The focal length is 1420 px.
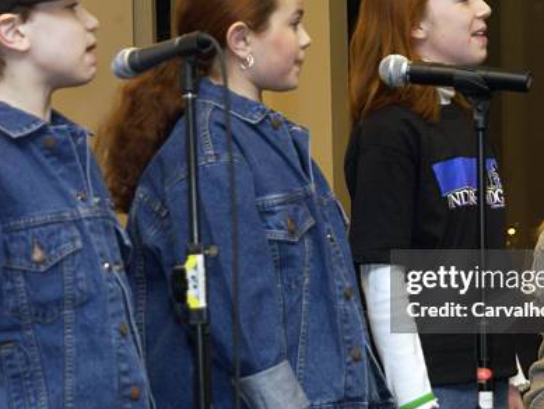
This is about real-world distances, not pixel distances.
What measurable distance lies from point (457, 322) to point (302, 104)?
293 cm

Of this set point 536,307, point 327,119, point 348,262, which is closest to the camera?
point 348,262

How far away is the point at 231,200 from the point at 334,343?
0.99ft

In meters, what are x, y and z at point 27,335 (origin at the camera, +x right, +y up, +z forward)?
(-0.31, -0.17, 1.82)

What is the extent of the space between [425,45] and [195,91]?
2.45 feet

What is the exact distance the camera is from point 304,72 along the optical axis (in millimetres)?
5339

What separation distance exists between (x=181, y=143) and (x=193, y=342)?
340 millimetres

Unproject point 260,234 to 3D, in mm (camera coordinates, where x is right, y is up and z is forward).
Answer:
(-16, -44, 2103)

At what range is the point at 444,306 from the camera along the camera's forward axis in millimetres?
2445

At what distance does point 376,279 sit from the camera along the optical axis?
237cm

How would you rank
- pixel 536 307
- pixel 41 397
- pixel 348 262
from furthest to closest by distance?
pixel 536 307, pixel 348 262, pixel 41 397

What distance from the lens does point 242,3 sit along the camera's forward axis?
227 cm

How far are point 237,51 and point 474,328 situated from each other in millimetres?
617

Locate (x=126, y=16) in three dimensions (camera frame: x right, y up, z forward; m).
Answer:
(-0.48, 0.62, 4.69)

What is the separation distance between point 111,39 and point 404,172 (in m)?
2.37

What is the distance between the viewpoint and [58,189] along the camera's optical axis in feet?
6.22

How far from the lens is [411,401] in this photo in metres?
2.29

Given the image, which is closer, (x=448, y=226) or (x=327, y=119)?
(x=448, y=226)

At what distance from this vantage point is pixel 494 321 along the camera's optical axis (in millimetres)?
2379

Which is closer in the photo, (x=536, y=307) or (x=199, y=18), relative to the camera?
(x=199, y=18)

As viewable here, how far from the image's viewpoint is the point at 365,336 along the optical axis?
229 cm

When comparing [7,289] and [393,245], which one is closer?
[7,289]

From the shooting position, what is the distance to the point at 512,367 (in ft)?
8.06
